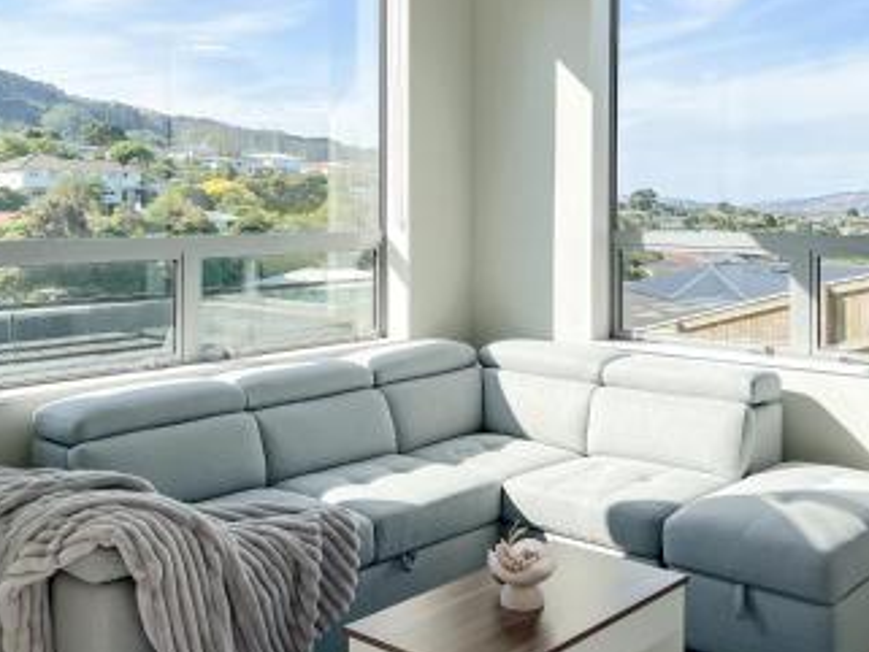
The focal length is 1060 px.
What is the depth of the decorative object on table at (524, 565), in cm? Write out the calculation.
Endpoints: (520, 525), (520, 614)
Real size ≈ 21.9 cm
Size in the image = 614 - 525 = 89 px
Distance = focal length · real size / size in the image = 1060 · 21.9 / 89 = 260.8 cm
